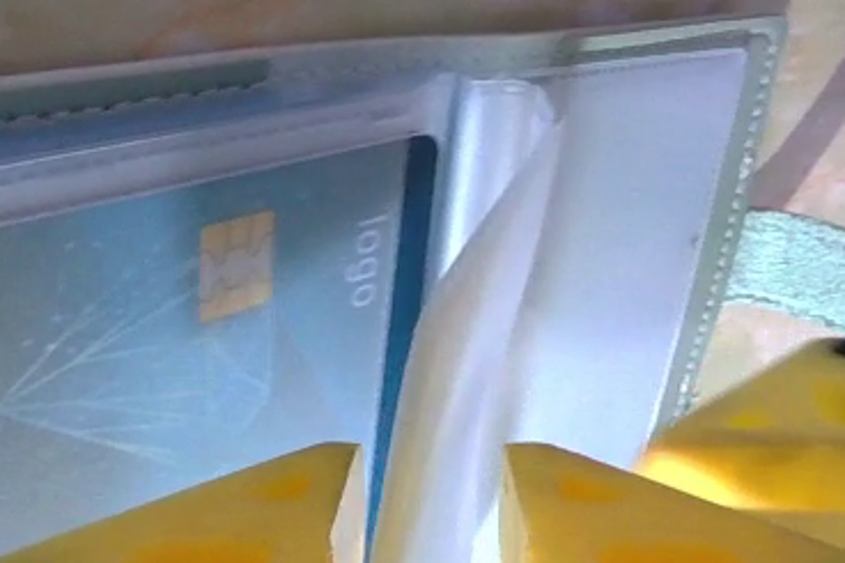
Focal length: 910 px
measured fingertip distance to the blue card at (x=180, y=334) = 3 cm.
left or right from the fingertips to the open holder at (x=639, y=265) = Right.
fingers to the open holder at (x=639, y=265) forward along the approach axis = 5 cm.
